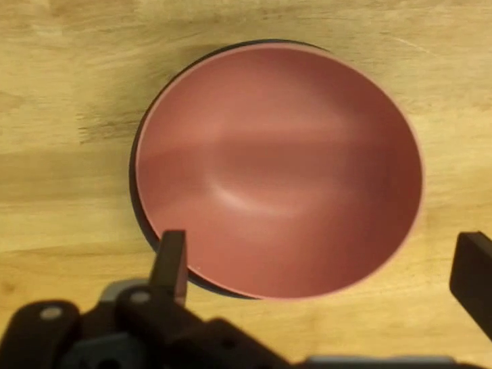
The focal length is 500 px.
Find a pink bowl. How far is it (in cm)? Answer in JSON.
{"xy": [279, 169], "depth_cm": 37.0}
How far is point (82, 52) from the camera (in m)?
0.341
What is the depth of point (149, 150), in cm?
30.7
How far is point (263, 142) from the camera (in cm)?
36.3
